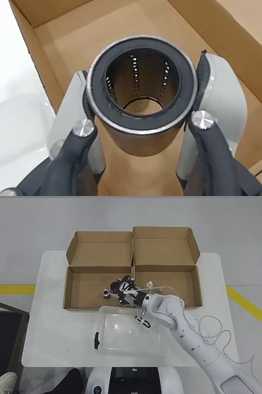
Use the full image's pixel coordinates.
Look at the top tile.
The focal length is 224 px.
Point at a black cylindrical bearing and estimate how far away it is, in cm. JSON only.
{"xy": [144, 133], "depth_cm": 9.6}
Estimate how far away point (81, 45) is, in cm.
31.5
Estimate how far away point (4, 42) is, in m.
0.329
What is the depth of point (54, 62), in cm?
30.3
